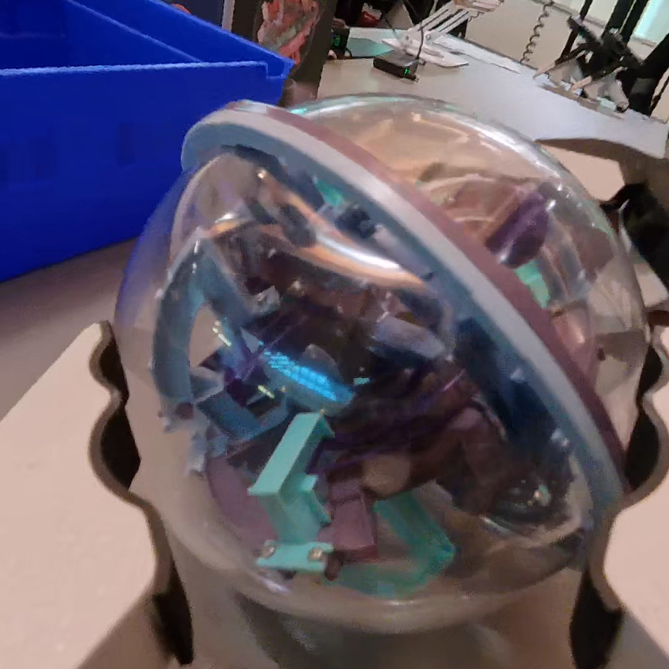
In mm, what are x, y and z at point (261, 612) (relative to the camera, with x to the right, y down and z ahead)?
(-24, 95, 194)

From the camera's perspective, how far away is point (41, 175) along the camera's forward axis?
0.949ft

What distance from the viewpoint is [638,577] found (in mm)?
66

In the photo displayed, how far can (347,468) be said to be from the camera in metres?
0.124

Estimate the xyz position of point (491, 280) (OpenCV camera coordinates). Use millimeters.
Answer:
(29, -9, 105)

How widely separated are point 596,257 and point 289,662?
0.499 ft

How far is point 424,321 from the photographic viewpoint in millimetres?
116

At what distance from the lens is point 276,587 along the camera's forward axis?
134 mm

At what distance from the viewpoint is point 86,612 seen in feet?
0.222

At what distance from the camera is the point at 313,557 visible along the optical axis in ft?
0.413

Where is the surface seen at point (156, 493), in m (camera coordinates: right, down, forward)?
(-0.051, 0.047, 0.174)

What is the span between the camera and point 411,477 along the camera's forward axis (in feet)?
0.398

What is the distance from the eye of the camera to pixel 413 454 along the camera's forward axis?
0.121 meters
